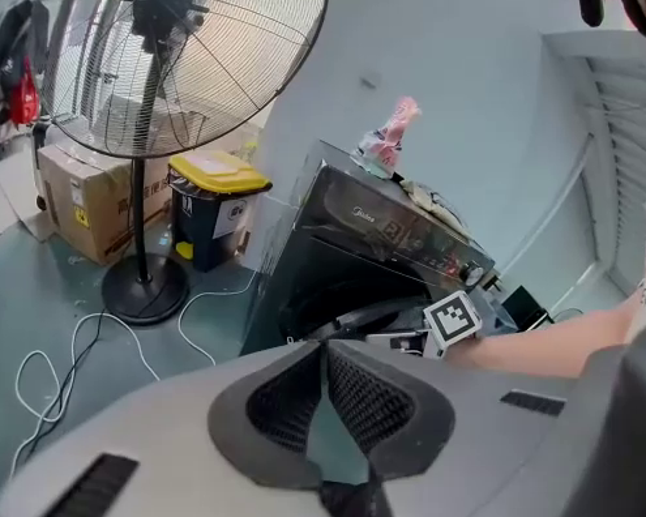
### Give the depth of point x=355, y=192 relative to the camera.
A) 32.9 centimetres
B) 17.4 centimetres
A) 32.9 centimetres

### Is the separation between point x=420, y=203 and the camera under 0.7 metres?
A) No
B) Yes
B) Yes

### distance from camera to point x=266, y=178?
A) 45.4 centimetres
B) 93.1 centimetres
B) 93.1 centimetres

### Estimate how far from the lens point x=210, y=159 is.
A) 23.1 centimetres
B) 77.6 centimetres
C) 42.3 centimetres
B) 77.6 centimetres

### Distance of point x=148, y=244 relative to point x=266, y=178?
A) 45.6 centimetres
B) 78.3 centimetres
B) 78.3 centimetres

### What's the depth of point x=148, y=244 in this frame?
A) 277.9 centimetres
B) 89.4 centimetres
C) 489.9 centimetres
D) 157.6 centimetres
B) 89.4 centimetres

